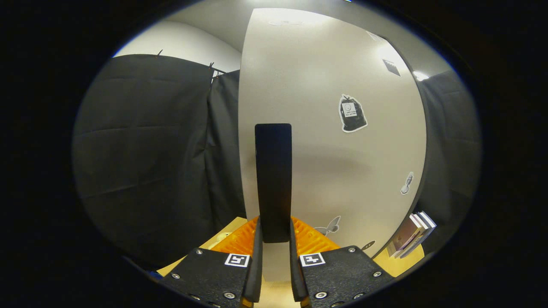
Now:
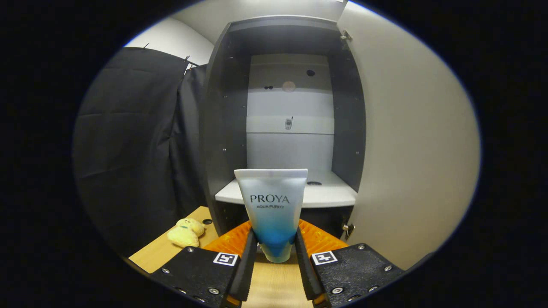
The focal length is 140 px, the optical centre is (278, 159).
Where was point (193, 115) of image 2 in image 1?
[227, 128]
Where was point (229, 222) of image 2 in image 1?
hidden
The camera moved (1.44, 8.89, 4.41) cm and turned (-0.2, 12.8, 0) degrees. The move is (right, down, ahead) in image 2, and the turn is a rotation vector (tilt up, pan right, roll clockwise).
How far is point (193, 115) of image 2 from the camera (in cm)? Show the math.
Same point in image 1: (227, 128)
Lens distortion: too large to triangulate
Estimated depth ~ 82.1 cm
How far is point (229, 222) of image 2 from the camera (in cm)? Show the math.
Same point in image 1: hidden, so can't triangulate
Estimated depth ~ 35.4 cm
